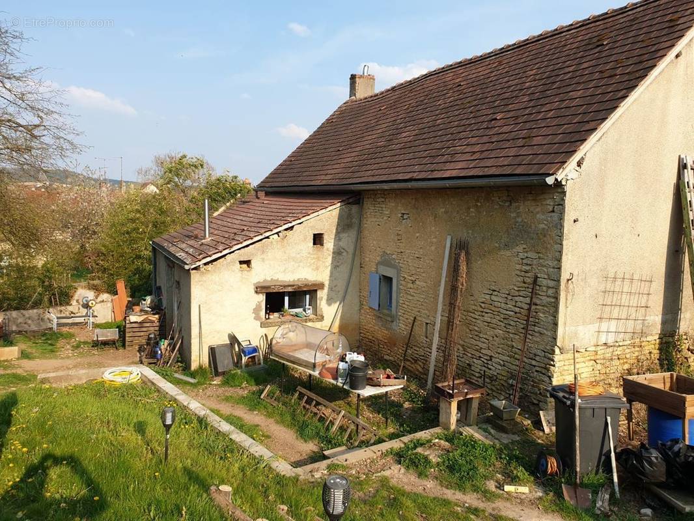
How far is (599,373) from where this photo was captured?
864 cm

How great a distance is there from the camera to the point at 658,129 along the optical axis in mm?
8414

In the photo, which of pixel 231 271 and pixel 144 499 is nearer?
pixel 144 499

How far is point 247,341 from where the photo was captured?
40.0ft

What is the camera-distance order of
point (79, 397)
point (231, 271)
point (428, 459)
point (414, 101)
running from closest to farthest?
point (428, 459), point (79, 397), point (231, 271), point (414, 101)

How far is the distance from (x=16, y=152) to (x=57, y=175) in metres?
1.08

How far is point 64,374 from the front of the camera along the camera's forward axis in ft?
32.7

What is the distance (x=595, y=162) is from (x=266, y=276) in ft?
25.2

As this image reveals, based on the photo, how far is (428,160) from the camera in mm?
11008

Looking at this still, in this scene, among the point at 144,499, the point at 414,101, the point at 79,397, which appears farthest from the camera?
the point at 414,101

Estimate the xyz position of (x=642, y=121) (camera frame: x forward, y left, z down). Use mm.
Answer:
(8250, -4906, -2304)

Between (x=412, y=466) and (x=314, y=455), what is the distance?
72.7 inches

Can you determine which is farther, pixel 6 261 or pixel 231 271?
pixel 6 261

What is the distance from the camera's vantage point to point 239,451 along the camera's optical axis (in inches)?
267

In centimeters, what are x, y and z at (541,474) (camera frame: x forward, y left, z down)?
(645, -253, 277)

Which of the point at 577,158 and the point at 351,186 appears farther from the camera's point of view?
the point at 351,186

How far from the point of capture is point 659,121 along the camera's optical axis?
27.5 ft

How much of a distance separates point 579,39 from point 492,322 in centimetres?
655

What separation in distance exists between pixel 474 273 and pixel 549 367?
90.5 inches

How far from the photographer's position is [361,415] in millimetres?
9367

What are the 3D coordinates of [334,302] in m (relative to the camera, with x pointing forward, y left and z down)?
(13.25, 0.32, 1.12)

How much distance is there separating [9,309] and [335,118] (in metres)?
13.8

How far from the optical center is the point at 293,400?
980 centimetres
